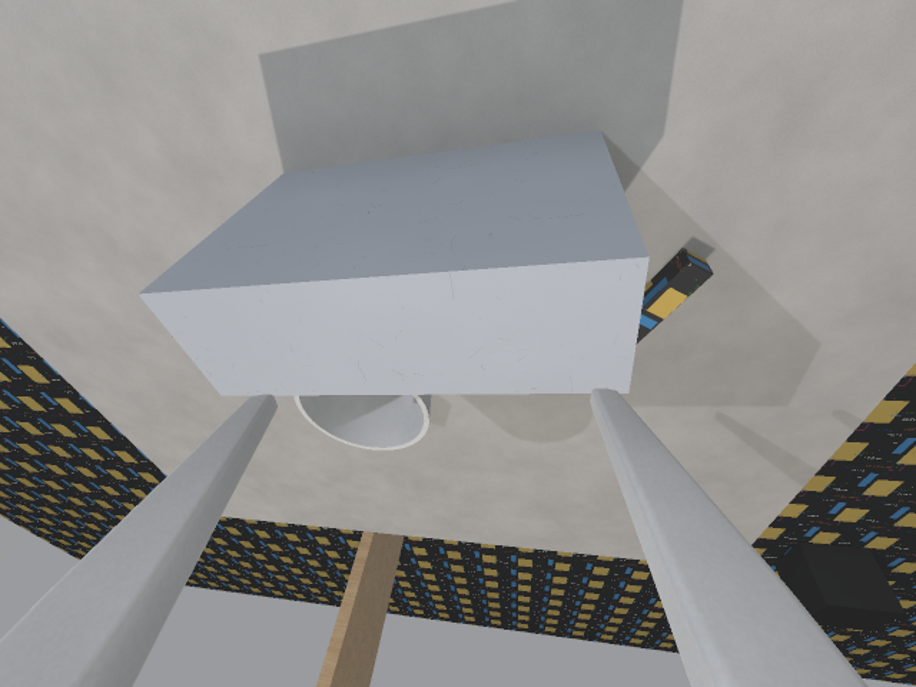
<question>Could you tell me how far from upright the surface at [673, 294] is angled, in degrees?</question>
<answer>89</answer>
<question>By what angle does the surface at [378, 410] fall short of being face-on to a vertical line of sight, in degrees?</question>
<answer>82</answer>
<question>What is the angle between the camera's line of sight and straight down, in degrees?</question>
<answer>43</answer>
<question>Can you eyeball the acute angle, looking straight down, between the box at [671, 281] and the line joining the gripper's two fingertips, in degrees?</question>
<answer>63</answer>
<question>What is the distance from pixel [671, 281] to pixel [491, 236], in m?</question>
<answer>0.146</answer>
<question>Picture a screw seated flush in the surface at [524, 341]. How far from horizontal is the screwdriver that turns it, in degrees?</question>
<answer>90</answer>
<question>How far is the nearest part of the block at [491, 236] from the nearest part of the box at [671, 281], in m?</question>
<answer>0.047</answer>
